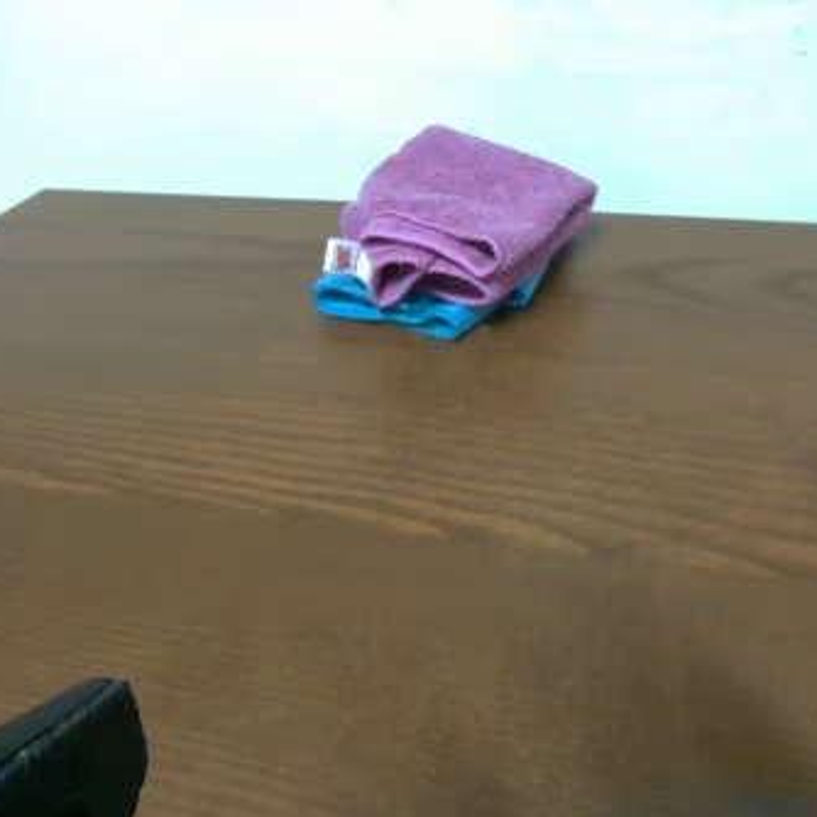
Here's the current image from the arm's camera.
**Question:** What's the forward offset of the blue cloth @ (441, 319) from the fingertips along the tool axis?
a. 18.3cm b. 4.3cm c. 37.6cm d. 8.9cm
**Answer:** c

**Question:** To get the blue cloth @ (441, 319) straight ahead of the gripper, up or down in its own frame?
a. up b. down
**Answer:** b

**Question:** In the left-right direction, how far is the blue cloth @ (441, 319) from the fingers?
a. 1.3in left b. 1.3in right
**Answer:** a

